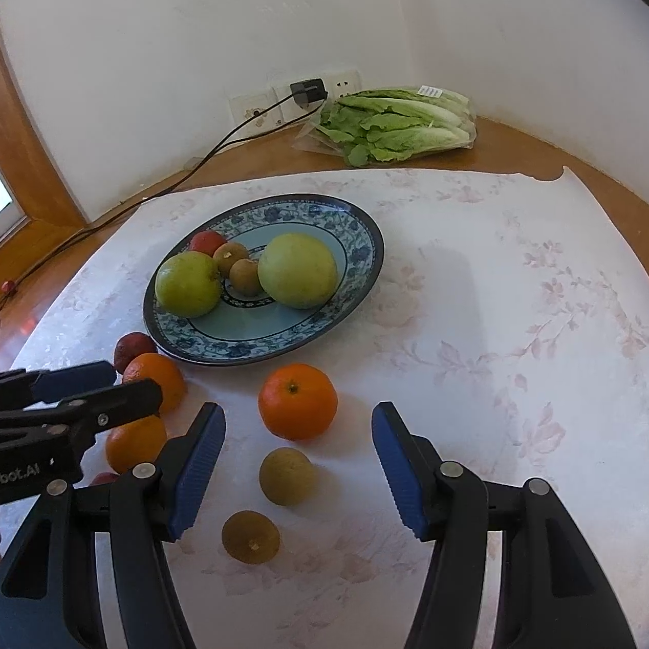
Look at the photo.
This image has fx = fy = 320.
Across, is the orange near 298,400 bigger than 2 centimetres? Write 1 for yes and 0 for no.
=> 1
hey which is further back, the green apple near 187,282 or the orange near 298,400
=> The green apple.
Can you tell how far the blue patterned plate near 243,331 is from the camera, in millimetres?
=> 192 millimetres.
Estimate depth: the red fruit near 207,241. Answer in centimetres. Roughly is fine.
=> 22 centimetres.
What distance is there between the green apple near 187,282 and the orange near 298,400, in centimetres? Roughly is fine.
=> 10 centimetres.
